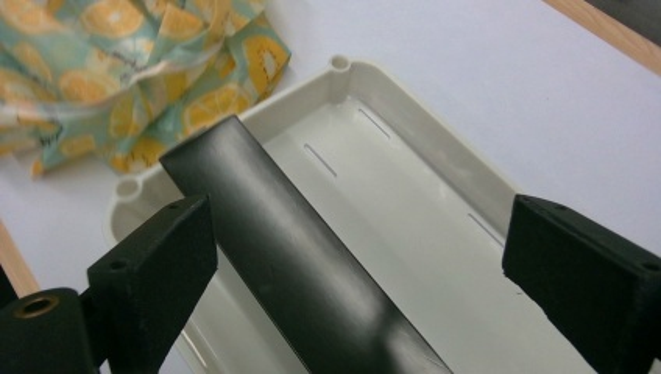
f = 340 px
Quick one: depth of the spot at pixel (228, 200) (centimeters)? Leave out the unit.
17.0
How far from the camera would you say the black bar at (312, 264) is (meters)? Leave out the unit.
0.160
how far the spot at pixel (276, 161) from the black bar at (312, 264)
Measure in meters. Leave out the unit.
0.107
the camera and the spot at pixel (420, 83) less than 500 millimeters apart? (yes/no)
Yes.
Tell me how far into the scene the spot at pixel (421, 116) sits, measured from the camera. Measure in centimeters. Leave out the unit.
23.9
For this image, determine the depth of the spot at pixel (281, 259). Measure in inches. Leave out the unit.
6.3
